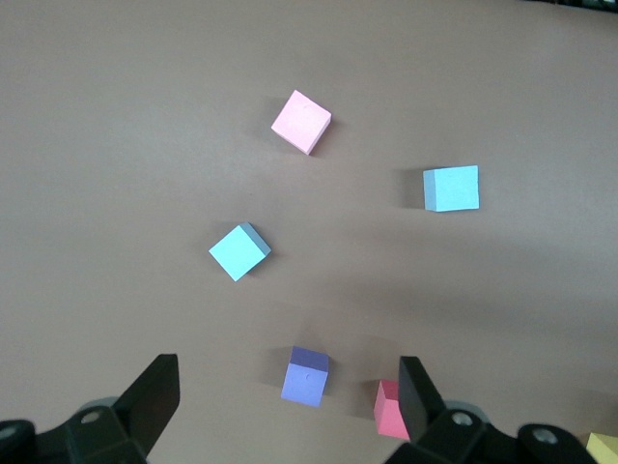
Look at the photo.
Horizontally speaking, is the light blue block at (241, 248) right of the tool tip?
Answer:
no
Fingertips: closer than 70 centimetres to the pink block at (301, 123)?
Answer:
yes
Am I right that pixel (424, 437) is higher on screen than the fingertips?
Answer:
no
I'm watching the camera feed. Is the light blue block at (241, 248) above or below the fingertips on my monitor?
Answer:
above
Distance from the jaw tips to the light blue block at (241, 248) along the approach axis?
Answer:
around 0.382 metres
